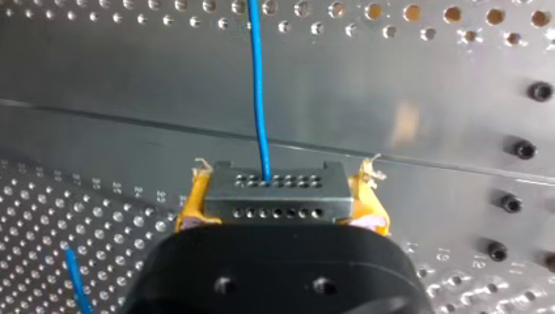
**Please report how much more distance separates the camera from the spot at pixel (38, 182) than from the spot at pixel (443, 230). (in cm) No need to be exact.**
10 cm.

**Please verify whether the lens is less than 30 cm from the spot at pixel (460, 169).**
Yep.

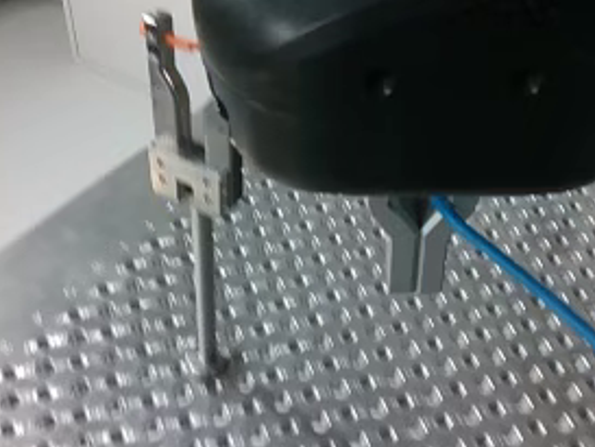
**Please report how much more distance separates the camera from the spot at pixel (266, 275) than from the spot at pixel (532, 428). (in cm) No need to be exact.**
6 cm.

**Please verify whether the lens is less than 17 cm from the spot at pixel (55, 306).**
Nope.

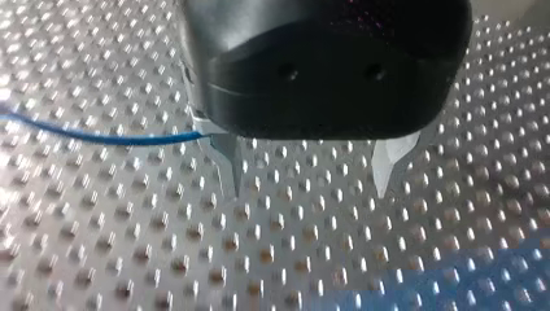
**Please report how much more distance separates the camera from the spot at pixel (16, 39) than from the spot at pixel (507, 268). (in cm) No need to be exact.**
5 cm.

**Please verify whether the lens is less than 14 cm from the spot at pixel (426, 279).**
Nope.

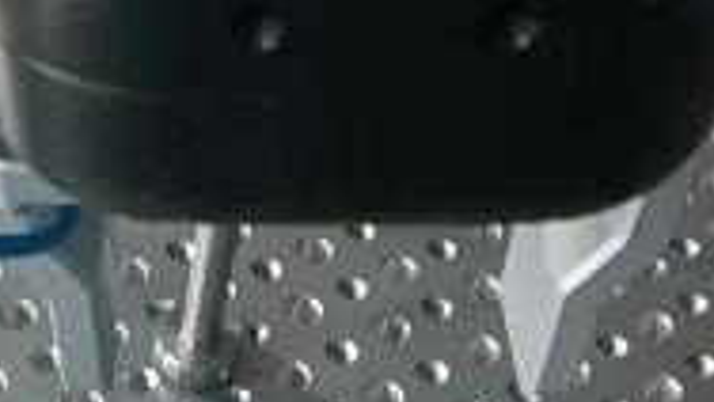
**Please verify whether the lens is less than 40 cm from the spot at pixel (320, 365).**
Yep.

